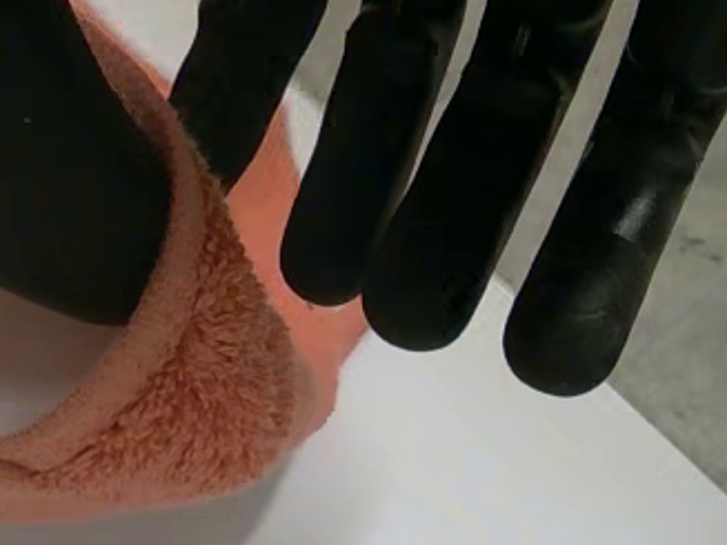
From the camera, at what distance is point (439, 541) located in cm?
33.5

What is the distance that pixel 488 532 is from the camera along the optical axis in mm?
365

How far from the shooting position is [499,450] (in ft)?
1.421

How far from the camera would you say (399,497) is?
33.9cm

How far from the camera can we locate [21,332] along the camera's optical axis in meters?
0.264

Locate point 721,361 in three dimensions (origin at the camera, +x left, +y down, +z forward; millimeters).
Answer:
(-242, 62, 611)

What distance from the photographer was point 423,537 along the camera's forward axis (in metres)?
0.330

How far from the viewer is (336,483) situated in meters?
0.316

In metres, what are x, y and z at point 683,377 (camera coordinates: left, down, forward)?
(-0.221, 0.073, 0.621)

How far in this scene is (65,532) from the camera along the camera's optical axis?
0.215 meters

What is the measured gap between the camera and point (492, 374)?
504 millimetres
